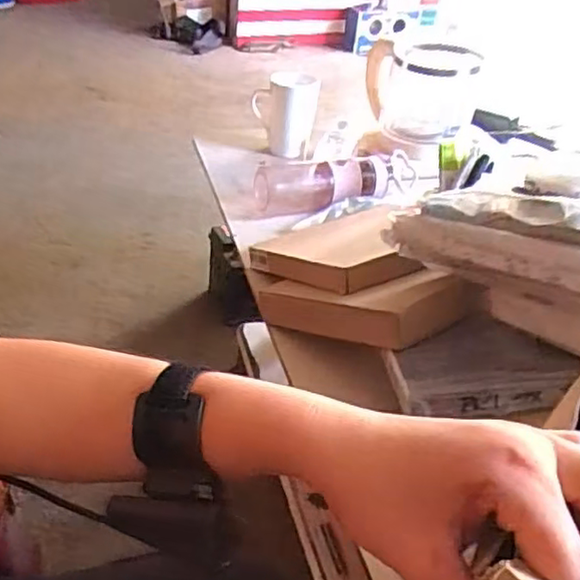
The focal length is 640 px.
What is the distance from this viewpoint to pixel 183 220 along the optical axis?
2.074 metres

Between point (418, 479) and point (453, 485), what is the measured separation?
13 mm

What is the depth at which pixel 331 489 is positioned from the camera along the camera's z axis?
26.9 centimetres

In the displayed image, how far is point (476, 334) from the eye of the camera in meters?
0.659

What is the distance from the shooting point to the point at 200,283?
1.699m

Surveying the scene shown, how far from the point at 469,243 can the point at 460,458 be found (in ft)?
1.367

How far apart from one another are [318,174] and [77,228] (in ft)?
3.514

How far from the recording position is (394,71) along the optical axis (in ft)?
4.080

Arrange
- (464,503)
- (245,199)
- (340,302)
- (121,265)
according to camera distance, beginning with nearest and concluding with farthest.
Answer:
(464,503)
(340,302)
(245,199)
(121,265)

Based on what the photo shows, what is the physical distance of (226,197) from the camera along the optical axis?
3.867ft

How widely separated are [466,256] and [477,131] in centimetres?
80.1

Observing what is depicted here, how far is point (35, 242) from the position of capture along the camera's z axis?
187.7 cm

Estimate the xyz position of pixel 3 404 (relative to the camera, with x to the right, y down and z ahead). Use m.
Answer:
(-0.156, 0.061, 0.327)

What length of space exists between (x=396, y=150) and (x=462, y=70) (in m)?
0.155

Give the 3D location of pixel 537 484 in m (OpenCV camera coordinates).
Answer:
(0.090, 0.073, 0.244)

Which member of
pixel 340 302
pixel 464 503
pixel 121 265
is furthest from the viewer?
pixel 121 265

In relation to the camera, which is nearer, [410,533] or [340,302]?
[410,533]

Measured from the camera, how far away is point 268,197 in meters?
1.080

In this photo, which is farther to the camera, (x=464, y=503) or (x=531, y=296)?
(x=531, y=296)

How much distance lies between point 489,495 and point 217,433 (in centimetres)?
11.9

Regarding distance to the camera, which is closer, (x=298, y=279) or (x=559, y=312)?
(x=559, y=312)

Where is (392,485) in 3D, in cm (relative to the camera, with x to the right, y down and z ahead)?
(4.1, 7.9, 25.8)

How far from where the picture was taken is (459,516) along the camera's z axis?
9.71 inches
